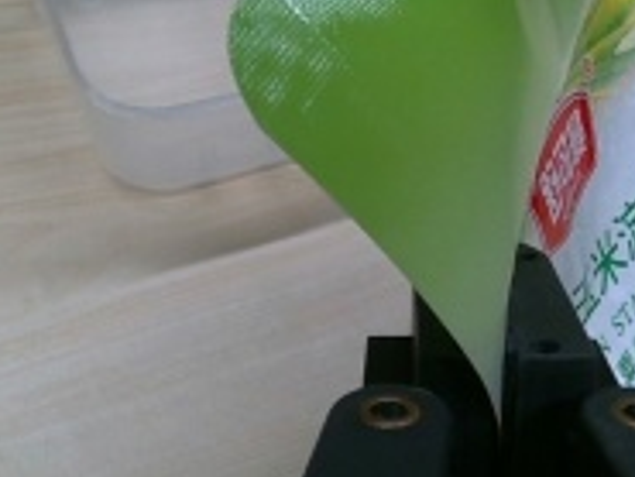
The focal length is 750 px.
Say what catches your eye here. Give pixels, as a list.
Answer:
- green film (434,108)

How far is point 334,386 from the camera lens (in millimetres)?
246

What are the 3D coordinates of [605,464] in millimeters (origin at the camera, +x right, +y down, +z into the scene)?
(27, 22, 67)

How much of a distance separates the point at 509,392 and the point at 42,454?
18.1cm

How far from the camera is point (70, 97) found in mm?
305

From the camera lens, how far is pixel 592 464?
2.78 inches

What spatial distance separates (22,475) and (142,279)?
0.072 meters

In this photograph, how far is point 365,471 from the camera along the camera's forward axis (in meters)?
0.067

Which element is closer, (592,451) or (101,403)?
(592,451)

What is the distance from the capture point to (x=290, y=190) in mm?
291

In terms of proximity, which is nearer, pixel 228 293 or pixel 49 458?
pixel 49 458

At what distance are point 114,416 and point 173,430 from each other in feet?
0.059

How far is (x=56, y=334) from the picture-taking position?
0.247 m

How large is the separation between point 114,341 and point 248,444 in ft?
0.180

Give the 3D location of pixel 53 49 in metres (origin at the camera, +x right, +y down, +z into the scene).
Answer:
(-0.103, -0.074, 0.319)

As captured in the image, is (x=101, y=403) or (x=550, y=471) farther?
(x=101, y=403)

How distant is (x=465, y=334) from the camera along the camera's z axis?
8.7 cm

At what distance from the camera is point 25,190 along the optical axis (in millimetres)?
278
